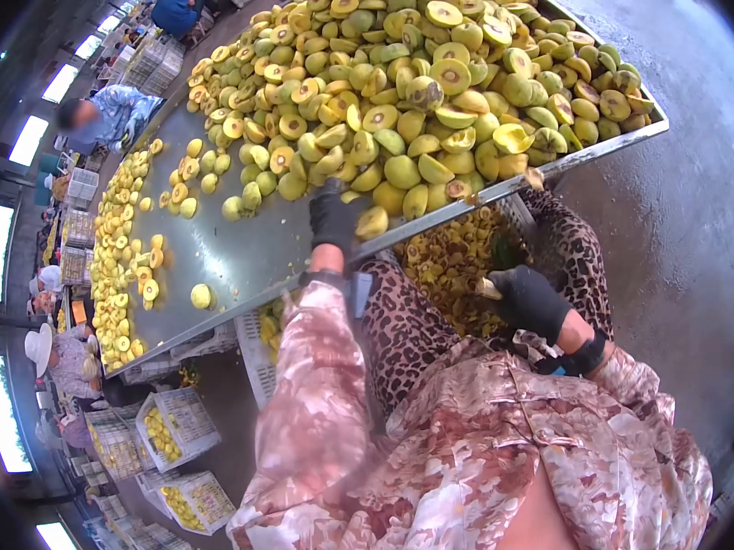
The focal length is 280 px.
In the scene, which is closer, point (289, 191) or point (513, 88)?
point (513, 88)

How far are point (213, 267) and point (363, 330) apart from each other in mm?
435

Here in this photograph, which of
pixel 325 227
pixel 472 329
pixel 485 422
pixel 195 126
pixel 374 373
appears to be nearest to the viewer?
pixel 485 422

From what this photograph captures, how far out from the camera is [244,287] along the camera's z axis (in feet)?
2.000

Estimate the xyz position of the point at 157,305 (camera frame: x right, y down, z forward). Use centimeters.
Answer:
(-71.4, 10.7, 76.0)

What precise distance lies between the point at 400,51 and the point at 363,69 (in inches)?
3.25

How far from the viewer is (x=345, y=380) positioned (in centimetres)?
34.4

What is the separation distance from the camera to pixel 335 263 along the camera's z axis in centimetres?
40.2

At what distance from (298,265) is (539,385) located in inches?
18.50

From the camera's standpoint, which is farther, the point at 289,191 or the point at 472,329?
the point at 472,329

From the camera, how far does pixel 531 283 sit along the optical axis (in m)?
0.314

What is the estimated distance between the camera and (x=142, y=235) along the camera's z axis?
83.7cm

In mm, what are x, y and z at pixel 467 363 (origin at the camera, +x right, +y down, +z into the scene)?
(127, 113, 330)

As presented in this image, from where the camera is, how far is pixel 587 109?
33.2 centimetres

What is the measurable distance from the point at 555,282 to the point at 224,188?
83.7 centimetres

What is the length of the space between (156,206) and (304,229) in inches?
27.91

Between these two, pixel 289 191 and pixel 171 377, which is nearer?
pixel 289 191

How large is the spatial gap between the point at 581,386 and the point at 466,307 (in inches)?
17.35

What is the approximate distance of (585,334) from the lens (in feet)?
0.862

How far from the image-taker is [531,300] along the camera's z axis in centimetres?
30.7

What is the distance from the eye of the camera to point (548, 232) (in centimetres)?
44.0

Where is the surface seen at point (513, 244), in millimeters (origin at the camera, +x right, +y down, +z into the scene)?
(371, -77, 646)

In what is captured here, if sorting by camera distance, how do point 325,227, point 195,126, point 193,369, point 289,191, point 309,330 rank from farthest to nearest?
point 193,369
point 195,126
point 289,191
point 325,227
point 309,330
